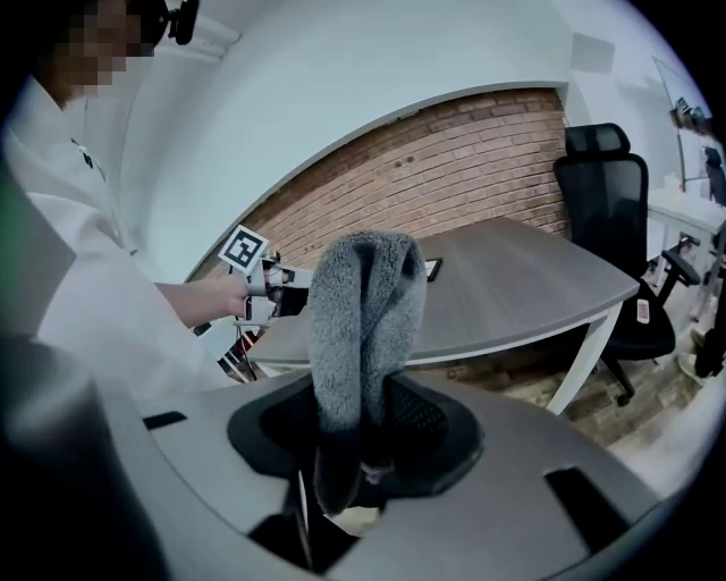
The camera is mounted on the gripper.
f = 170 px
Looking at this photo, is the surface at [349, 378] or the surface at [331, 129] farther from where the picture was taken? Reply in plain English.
Of the surface at [349, 378] and the surface at [331, 129], the more distant from the viewpoint is the surface at [331, 129].
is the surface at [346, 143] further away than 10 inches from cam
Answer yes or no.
Yes.
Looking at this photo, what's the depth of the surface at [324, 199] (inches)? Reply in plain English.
The camera is separated from the surface at [324, 199] by 40.2 inches.
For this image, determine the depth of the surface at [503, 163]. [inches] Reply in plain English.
In camera coordinates, the surface at [503, 163] has a depth of 25.3 inches.
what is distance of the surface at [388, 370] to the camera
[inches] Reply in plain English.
From the lens, the surface at [388, 370] is about 3.3 inches away.
